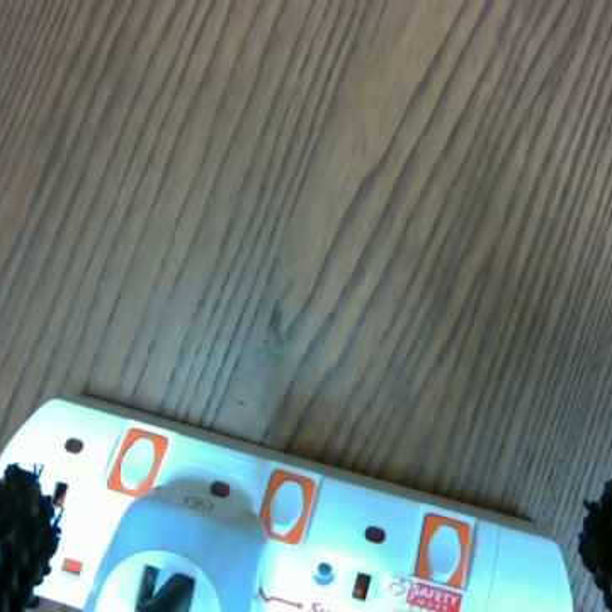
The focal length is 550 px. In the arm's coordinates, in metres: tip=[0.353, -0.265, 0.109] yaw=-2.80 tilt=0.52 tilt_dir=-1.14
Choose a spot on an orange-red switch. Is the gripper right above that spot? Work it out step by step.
Orange-red switch: pixel (446, 532)
Spot straight below the gripper: (350, 422)
Error right in the image ≈ 0.033 m
Error up in the image ≈ -0.034 m
Image right, in the arm's axes = (cos(yaw), sin(yaw)) = (cos(-2.80), sin(-2.80)) = (-0.942, -0.335)
Image up, in the arm's axes = (-sin(yaw), cos(yaw)) = (0.335, -0.942)
Move = error right * image right + error up * image up = 0.033 * (-0.942, -0.335) + (-0.034) * (0.335, -0.942) = (-0.042, 0.021) m
Target = tip + move = (0.353, -0.265) + (-0.042, 0.021) = (0.311, -0.244) m
Length of the move = sqrt((-0.042)^2 + 0.021^2) = 0.047 m
Lined up (within 0.02 m)? 0.047 >= 0.02, so no
